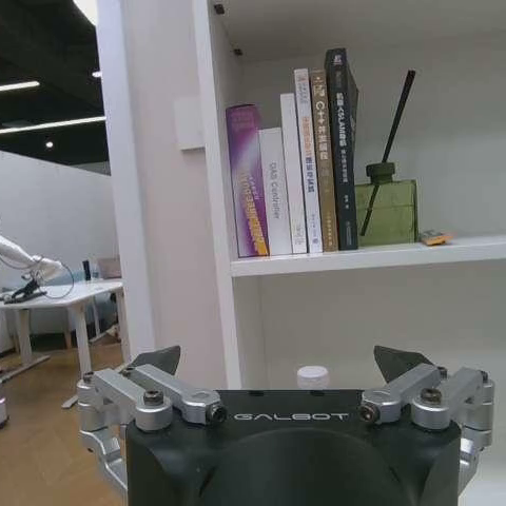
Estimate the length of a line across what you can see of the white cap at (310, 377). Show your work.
Real size ≈ 3.7 cm
Edge pixels: (297, 377), (328, 377)
Size in the image = 328 − 297 = 31 px
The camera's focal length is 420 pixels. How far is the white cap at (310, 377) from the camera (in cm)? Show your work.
Depth = focal length × real size ÷ size in the image = 420 × 3.7 ÷ 31 = 50.1 cm
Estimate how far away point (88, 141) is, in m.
6.165
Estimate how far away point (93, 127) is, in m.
6.154
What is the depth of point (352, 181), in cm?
53.9
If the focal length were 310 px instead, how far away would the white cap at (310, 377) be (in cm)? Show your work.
Depth = focal length × real size ÷ size in the image = 310 × 3.7 ÷ 31 = 37.0 cm
